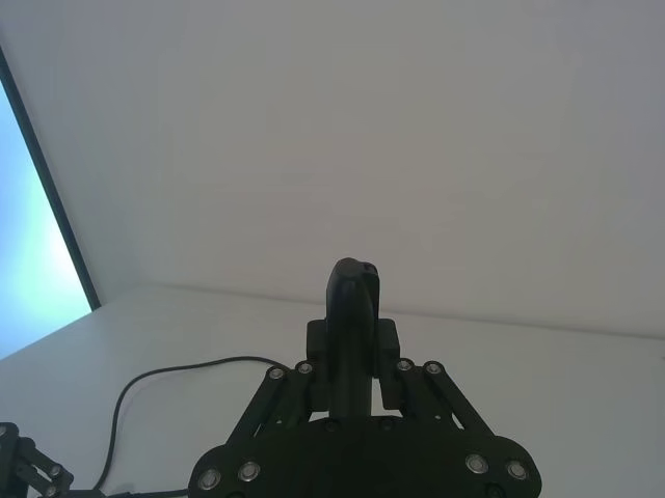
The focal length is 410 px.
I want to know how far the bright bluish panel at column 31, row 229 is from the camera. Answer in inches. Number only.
32.8

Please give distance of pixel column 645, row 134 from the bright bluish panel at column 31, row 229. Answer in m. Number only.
1.037

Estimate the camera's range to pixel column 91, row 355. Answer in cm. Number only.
59.3

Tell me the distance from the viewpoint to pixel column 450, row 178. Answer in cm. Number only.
51.2

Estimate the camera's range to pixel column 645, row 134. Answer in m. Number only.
0.419

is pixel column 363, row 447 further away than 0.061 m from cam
yep

